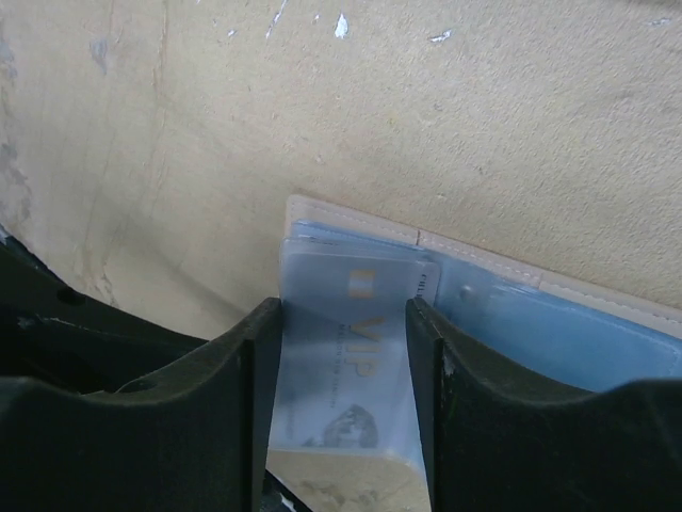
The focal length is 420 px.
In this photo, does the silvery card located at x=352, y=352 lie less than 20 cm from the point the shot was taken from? Yes.
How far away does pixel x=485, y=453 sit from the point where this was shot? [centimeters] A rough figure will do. Roughly 6 cm.
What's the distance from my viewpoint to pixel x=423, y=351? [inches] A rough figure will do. Looks like 5 in.
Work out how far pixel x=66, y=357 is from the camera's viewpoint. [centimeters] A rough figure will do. Maybe 15 cm.
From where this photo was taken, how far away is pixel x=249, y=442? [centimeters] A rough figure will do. It's roughly 9 cm from the lens.
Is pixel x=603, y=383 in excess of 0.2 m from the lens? No.
